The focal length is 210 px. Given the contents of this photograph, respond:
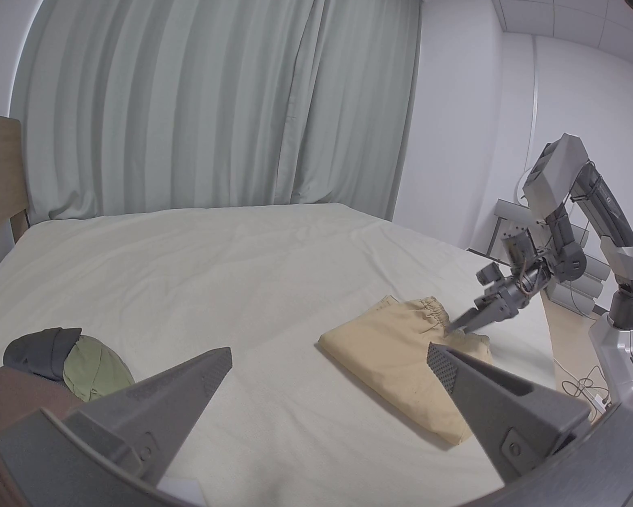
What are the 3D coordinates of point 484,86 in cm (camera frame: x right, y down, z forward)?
(158.9, -157.2, 128.1)

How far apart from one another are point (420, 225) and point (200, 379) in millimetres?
2333

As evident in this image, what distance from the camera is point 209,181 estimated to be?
1.03m

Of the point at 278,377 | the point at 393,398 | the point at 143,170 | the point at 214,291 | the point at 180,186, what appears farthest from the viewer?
the point at 180,186

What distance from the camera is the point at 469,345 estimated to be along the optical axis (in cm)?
30.9

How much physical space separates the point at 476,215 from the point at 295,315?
2366 millimetres

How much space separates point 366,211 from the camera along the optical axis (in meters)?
1.99

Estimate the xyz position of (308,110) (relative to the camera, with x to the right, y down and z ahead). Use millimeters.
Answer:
(-59, -908, 1175)

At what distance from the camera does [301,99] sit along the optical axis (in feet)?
3.59

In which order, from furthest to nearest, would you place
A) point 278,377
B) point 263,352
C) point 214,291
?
1. point 214,291
2. point 263,352
3. point 278,377

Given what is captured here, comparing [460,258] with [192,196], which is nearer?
[460,258]

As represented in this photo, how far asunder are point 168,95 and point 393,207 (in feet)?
6.83

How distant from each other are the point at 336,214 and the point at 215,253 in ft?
2.83

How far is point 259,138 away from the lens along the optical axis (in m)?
1.11

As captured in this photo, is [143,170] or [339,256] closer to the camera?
[339,256]

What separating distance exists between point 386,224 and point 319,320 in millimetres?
1021

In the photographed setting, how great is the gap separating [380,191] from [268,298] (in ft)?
6.05

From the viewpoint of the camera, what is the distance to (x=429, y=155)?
181.6 centimetres

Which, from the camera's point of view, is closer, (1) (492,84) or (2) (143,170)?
(2) (143,170)

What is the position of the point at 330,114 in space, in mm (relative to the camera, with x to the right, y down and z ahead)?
(91, -958, 1282)

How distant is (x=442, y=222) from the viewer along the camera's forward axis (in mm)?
1942

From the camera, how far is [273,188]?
1298mm

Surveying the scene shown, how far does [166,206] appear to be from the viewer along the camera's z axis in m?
0.94
